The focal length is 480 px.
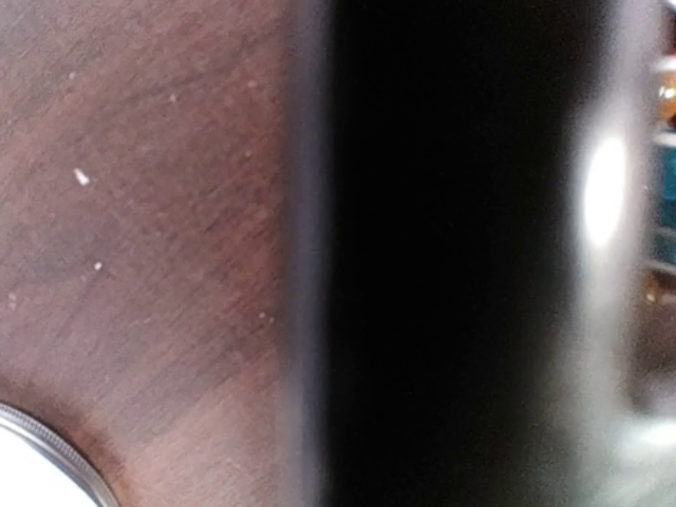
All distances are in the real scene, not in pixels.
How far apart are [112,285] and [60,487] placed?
0.223 feet

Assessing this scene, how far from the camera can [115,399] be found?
117mm

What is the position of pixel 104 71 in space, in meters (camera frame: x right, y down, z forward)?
(-0.054, -0.042, 0.098)

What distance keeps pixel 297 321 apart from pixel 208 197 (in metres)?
0.035

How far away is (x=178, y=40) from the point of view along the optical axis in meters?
0.098

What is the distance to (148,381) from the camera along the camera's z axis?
11.6 cm

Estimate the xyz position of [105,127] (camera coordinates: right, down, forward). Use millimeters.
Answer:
(-54, -29, 101)

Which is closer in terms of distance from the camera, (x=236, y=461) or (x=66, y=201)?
(x=66, y=201)

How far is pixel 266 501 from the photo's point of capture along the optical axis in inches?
5.06

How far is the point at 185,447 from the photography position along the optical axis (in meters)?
0.122

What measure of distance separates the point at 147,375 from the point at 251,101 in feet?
0.239

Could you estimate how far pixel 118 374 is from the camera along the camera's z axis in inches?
4.53

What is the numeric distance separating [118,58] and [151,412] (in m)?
0.090

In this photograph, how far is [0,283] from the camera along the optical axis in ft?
0.350

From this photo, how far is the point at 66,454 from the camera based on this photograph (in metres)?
0.115

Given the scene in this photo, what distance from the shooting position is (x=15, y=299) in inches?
4.25

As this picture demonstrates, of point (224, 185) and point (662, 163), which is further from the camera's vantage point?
point (224, 185)

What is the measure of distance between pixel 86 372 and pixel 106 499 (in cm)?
4.1

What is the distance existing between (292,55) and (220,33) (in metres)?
0.017

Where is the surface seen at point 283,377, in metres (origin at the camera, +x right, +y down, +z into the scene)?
(-0.014, 0.031, 0.119)
